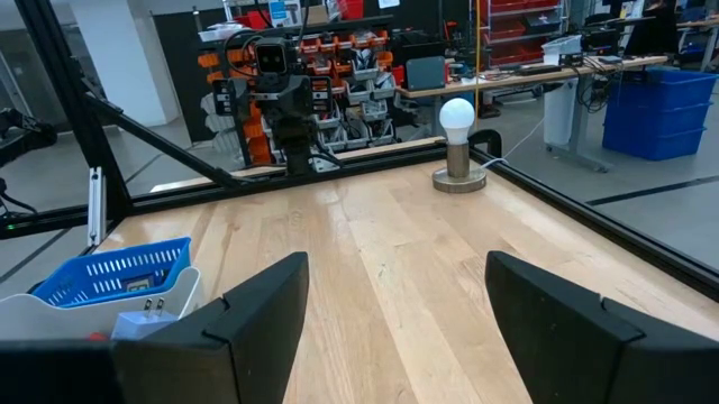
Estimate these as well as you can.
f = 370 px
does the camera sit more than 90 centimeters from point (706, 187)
Yes.

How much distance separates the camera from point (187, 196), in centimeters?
Around 73.9 centimeters.

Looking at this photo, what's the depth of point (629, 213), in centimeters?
Around 211.4 centimeters.

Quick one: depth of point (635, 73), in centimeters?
Around 274.2 centimeters.

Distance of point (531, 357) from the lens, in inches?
Around 3.2 inches.

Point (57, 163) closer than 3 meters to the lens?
No.

